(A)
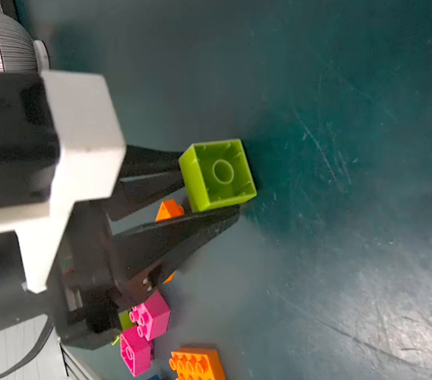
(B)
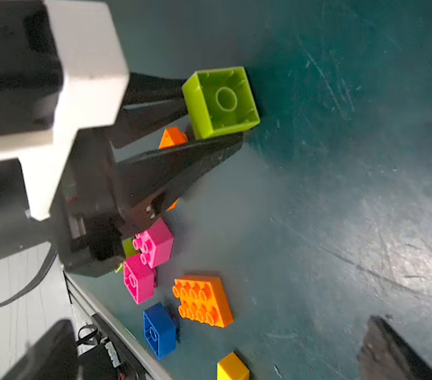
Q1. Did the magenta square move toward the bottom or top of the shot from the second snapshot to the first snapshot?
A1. Bottom.

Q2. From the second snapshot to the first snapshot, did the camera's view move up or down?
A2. Up.

